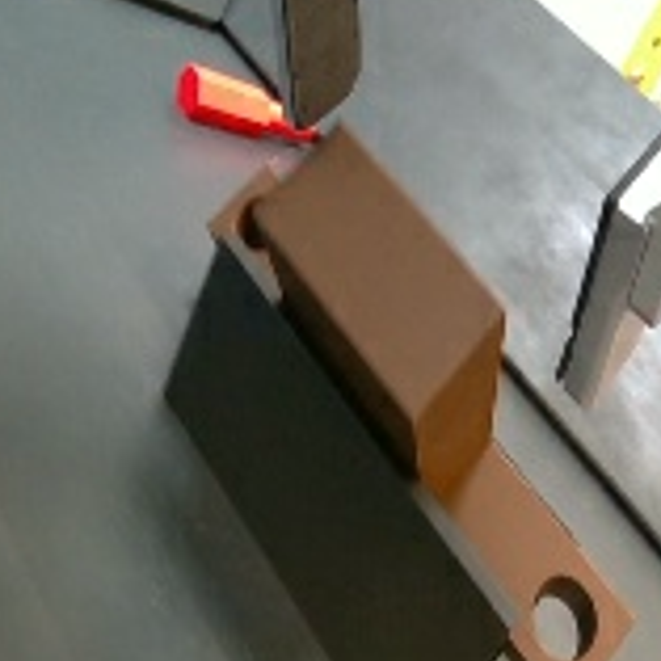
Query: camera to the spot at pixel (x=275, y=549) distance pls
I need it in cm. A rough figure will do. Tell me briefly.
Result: The depth of the spot at pixel (x=275, y=549) is 20 cm.
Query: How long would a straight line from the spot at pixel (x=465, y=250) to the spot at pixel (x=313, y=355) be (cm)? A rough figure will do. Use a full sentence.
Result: The distance separating the spot at pixel (x=465, y=250) and the spot at pixel (x=313, y=355) is roughly 26 cm.
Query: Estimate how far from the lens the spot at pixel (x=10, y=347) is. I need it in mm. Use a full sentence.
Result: The spot at pixel (x=10, y=347) has a depth from the camera of 204 mm.
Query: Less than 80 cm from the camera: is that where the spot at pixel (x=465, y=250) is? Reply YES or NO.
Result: YES
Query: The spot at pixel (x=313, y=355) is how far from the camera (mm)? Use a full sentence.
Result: In this image, the depth of the spot at pixel (x=313, y=355) is roughly 187 mm.
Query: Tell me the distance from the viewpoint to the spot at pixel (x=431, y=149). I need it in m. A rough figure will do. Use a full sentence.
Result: The spot at pixel (x=431, y=149) is at a depth of 0.46 m.
